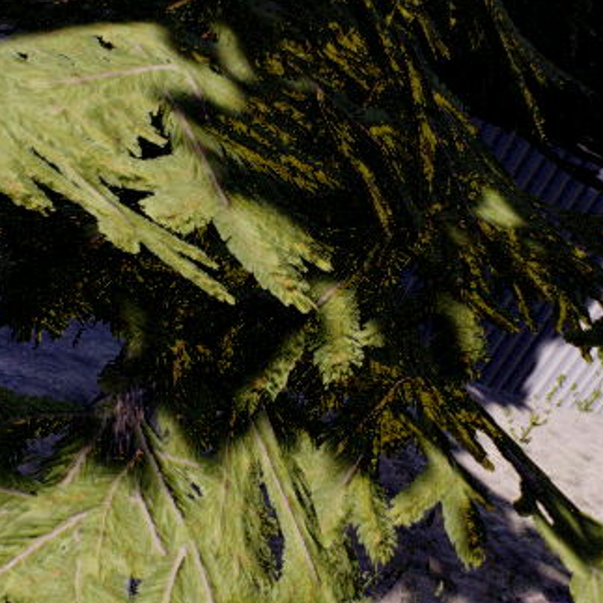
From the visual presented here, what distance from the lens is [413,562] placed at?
4112mm

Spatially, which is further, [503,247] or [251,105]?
[503,247]

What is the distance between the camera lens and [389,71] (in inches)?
68.7

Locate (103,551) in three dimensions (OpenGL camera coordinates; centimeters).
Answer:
(-57, -72, -173)

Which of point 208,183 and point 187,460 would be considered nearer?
point 208,183

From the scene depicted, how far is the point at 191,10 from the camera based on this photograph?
242 centimetres

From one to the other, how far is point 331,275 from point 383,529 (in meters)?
1.16

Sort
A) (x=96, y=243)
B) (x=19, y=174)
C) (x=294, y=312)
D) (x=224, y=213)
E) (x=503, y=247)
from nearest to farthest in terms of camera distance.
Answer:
1. (x=19, y=174)
2. (x=224, y=213)
3. (x=294, y=312)
4. (x=96, y=243)
5. (x=503, y=247)

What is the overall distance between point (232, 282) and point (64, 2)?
1285mm

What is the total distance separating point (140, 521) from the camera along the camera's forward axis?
1.84 m

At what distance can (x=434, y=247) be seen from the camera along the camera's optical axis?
104 inches

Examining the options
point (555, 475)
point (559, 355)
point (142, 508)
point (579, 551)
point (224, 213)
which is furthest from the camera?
point (559, 355)

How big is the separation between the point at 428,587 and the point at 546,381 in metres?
4.07

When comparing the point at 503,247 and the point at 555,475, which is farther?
the point at 555,475

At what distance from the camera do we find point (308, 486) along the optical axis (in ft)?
8.45

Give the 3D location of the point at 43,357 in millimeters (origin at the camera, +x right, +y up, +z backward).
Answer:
(-1872, -396, -4306)

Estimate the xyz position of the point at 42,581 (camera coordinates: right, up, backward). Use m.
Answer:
(-0.69, -0.74, -1.59)

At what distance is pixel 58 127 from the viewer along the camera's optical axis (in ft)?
4.24

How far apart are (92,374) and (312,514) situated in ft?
8.14

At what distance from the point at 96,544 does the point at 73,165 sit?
112 centimetres

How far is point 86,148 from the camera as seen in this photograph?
1295 millimetres

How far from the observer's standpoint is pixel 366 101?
120 inches

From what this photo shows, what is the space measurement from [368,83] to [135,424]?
216 cm
